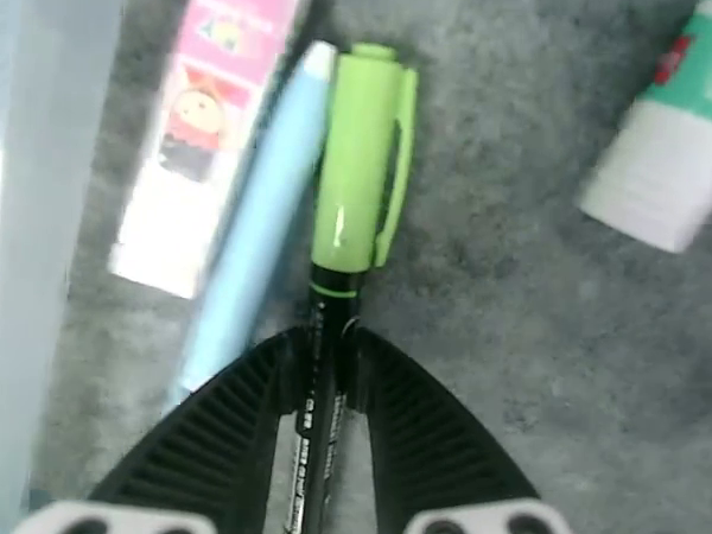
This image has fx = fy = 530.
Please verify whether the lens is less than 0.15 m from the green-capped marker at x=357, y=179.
yep

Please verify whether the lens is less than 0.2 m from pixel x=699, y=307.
yep

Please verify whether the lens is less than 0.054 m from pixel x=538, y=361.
nope

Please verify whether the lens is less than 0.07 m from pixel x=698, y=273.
nope

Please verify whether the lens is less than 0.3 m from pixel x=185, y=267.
yep

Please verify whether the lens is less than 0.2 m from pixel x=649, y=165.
yep

